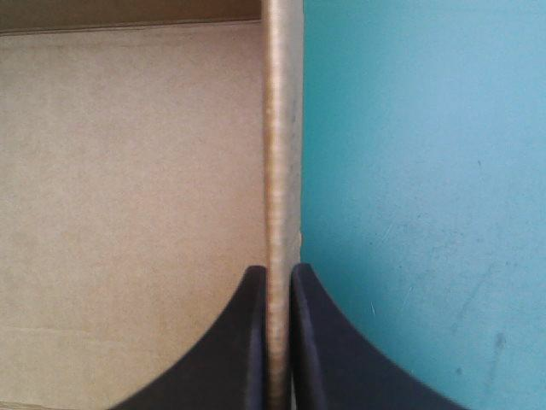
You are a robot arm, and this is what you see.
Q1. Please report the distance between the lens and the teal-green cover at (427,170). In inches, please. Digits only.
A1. 15.2

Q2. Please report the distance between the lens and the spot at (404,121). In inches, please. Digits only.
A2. 16.1

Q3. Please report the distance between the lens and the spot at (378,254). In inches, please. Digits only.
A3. 14.7

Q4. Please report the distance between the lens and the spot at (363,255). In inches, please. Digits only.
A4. 14.8

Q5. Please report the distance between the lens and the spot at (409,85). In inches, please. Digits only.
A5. 16.5

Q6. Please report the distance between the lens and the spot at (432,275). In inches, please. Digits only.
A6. 13.9

